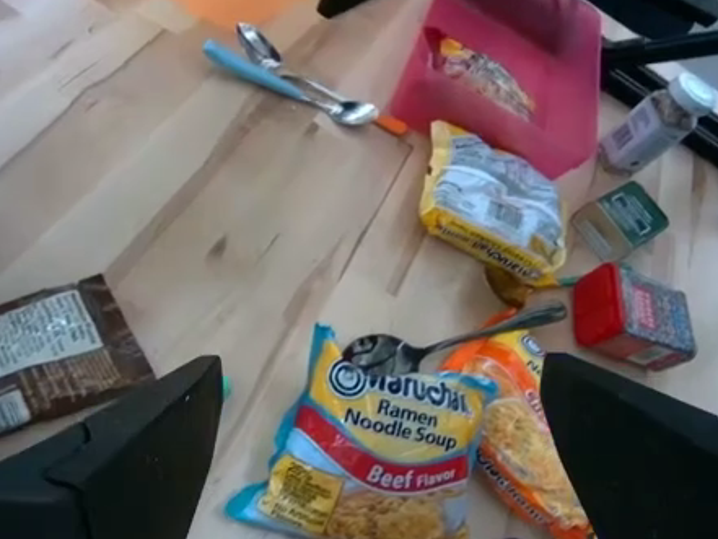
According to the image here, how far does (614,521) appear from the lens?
8.4cm

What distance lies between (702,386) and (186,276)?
0.454m

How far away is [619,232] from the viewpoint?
0.495 metres

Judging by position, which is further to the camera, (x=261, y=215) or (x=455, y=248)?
(x=455, y=248)

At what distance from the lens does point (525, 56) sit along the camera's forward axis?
0.627m

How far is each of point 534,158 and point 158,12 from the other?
1.148 ft

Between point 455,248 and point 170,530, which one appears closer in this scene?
point 170,530

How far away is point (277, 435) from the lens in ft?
0.964

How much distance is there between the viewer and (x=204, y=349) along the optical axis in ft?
1.063

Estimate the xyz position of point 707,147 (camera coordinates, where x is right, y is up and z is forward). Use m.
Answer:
(0.436, 0.153, 0.678)

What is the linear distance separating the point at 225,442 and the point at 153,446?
245mm

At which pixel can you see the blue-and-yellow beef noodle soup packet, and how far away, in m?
(372, 433), 0.277 m

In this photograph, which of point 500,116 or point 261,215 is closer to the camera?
point 261,215

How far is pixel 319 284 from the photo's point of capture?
379mm

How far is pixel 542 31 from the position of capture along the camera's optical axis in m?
0.641

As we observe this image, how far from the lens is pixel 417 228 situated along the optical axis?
439mm

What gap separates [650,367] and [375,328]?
24.9cm

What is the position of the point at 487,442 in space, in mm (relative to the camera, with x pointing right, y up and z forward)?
(82, -111, 339)
